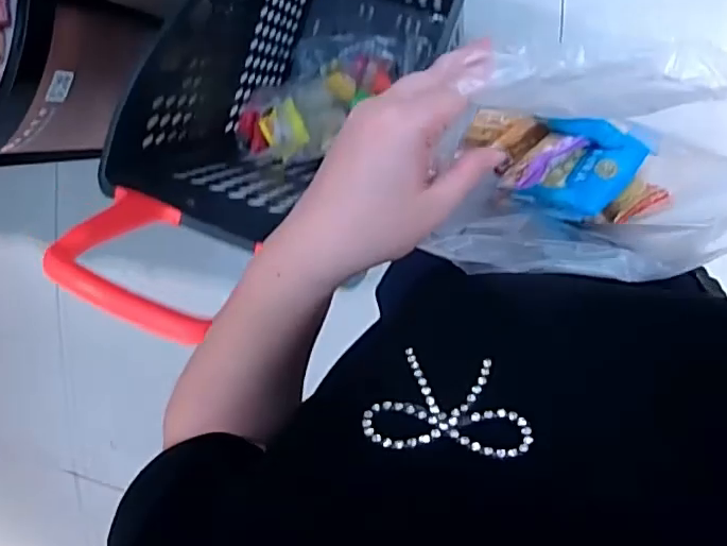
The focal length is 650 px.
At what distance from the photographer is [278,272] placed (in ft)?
0.983

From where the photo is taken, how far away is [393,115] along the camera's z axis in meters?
0.277

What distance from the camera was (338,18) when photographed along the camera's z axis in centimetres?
126.7

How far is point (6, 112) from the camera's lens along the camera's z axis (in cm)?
78.3

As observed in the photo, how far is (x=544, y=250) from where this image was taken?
37.2 centimetres

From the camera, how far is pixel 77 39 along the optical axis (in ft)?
2.898

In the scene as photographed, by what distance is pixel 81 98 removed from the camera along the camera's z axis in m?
0.927
